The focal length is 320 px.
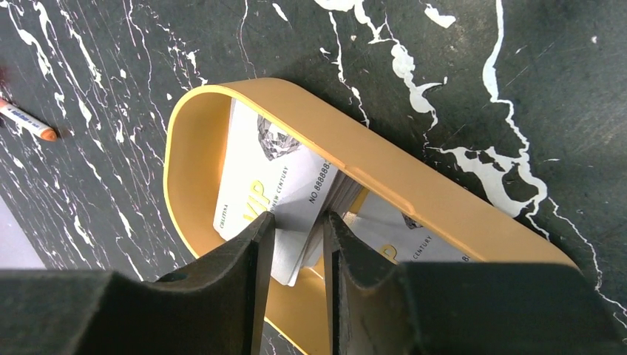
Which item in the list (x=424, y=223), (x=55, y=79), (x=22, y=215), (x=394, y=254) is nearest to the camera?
(x=424, y=223)

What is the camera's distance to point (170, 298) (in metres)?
0.044

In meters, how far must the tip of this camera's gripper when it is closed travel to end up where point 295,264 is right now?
0.024

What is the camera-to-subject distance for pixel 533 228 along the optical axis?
120mm

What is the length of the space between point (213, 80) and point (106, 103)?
12.7 cm

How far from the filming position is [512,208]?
12.2cm

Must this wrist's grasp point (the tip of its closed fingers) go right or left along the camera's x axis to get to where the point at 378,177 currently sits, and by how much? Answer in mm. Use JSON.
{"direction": "right", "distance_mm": 28}

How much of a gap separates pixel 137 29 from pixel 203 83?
6.1 cm

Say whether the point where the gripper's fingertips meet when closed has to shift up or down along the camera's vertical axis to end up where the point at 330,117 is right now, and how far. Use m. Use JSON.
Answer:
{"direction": "up", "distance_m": 0.042}

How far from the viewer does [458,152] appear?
0.125 meters

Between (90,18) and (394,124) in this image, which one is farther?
(90,18)

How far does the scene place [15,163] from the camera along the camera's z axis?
0.425 meters

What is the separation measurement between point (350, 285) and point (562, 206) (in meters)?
0.095

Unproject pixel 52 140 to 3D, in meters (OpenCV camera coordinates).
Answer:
(-0.265, -0.040, 0.320)

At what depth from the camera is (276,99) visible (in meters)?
0.120

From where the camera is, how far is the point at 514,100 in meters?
0.109

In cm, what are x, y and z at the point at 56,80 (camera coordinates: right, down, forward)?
(-22.7, -8.8, 27.9)

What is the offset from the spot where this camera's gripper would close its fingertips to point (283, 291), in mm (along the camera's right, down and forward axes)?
(-9, 41, 22)

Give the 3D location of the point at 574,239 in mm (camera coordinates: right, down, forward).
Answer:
(94, 21, 114)

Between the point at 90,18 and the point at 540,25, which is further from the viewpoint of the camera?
the point at 90,18

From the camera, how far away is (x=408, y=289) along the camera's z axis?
0.035m

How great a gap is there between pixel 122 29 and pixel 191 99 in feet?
0.407

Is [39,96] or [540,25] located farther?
[39,96]

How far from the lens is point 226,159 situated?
155 mm

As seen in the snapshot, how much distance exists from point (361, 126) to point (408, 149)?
0.023m

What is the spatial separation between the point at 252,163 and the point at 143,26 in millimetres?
126

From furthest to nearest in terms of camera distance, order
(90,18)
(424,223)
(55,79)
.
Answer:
(55,79)
(90,18)
(424,223)
